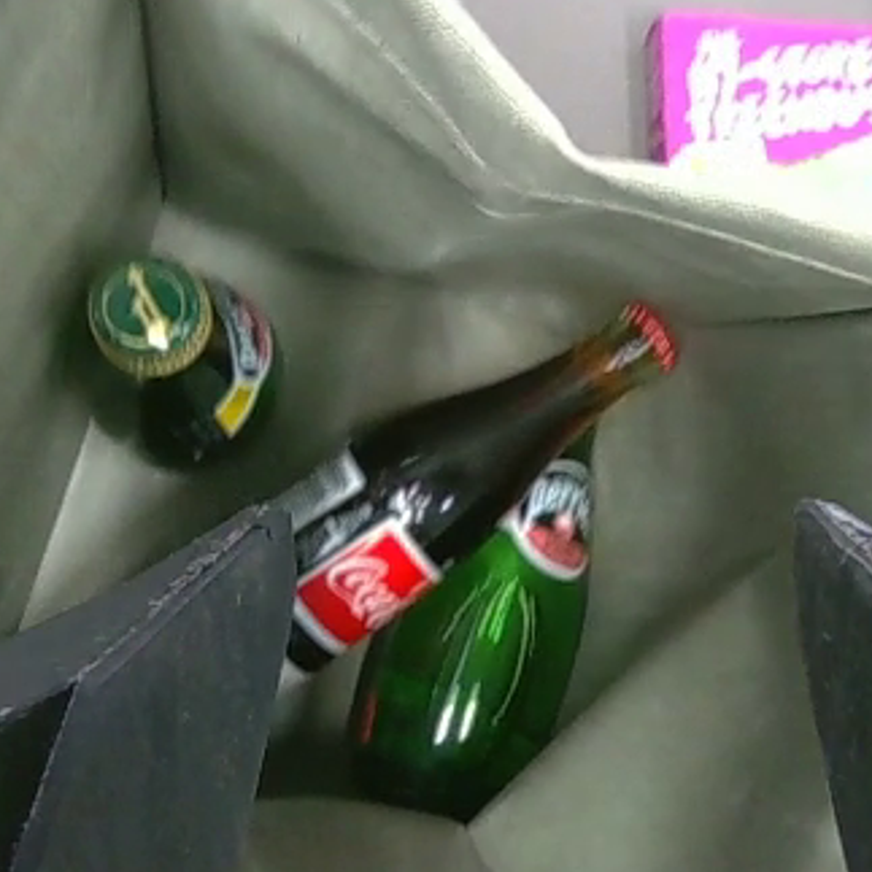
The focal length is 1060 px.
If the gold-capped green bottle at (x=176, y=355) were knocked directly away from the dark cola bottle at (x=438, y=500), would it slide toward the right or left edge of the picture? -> left
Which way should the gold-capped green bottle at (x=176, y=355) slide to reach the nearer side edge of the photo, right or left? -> left
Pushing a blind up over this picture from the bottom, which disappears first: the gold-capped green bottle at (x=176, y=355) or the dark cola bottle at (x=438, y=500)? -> the dark cola bottle
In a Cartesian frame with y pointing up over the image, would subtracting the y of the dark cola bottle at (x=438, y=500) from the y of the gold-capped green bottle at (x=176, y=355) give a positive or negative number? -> positive
